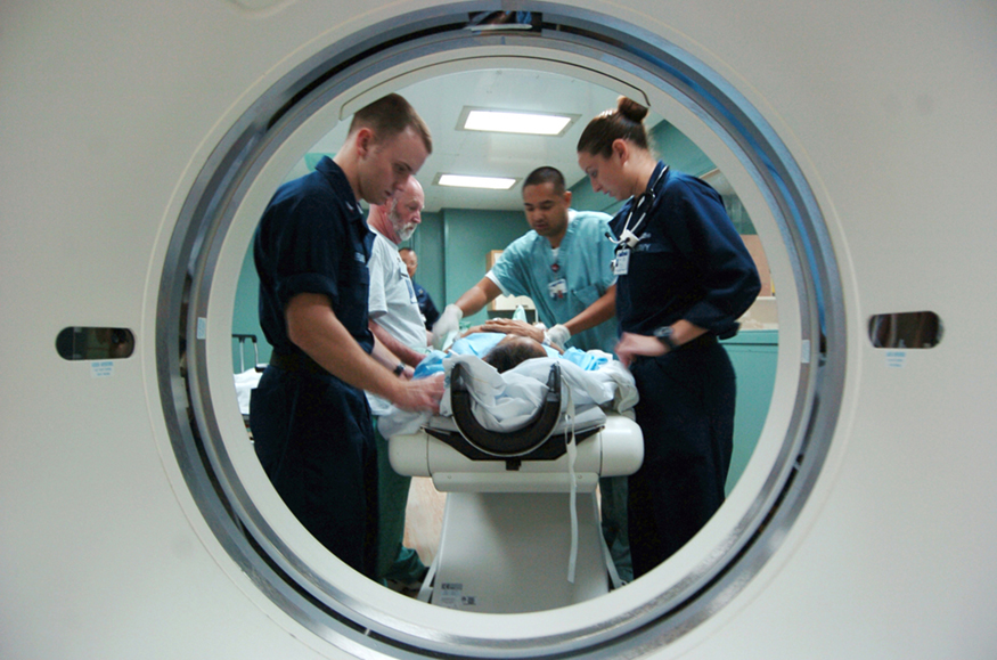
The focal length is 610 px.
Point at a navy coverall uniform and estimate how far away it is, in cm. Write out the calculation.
Location: (297, 386)
Opposite edges: (308, 174), (335, 554)
Size in pixels = √((335 − 308)² + (554 − 174)²) = 381 px
Actual size ≈ 93.2 cm
Depth = focal length × actual size / size in pixels = 610 × 93.2 / 381 = 149.2 cm
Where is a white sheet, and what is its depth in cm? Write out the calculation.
Location: (524, 393)
Opposite edges: (378, 421), (634, 382)
Size in pixels = √((634 − 378)² + (421 − 382)²) = 259 px
Actual size ≈ 65.0 cm
Depth = focal length × actual size / size in pixels = 610 × 65.0 / 259 = 153.1 cm
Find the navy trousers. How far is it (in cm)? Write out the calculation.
Location: (679, 448)
Opposite edges: (654, 567), (700, 343)
Size in pixels = √((700 − 654)² + (567 − 343)²) = 229 px
Actual size ≈ 61.3 cm
Depth = focal length × actual size / size in pixels = 610 × 61.3 / 229 = 163.3 cm
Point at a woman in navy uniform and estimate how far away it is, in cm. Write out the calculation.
Location: (670, 327)
Opposite edges: (646, 108), (691, 536)
Size in pixels = √((691 − 646)² + (536 − 108)²) = 430 px
Actual size ≈ 116.7 cm
Depth = focal length × actual size / size in pixels = 610 × 116.7 / 430 = 165.6 cm
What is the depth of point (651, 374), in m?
1.686
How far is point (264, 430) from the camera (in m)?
1.511
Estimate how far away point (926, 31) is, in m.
0.744
